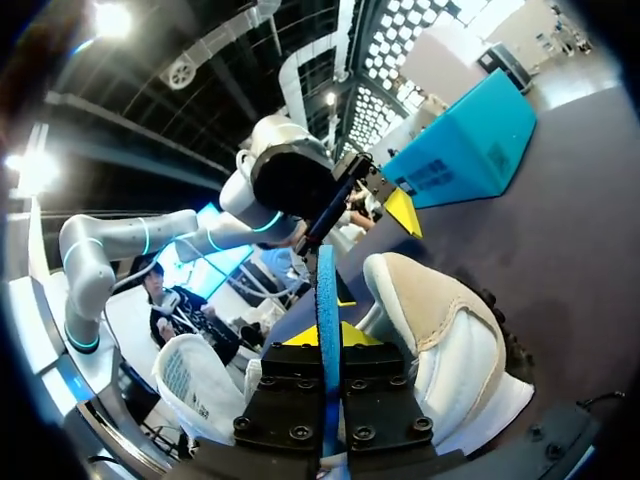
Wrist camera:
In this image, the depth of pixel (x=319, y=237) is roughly 9.6 inches.
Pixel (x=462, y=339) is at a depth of 2.4 inches.
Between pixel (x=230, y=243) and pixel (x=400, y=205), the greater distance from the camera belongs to pixel (x=230, y=243).
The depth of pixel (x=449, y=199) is 14.1 inches.
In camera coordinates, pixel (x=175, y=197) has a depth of 181.8 inches.
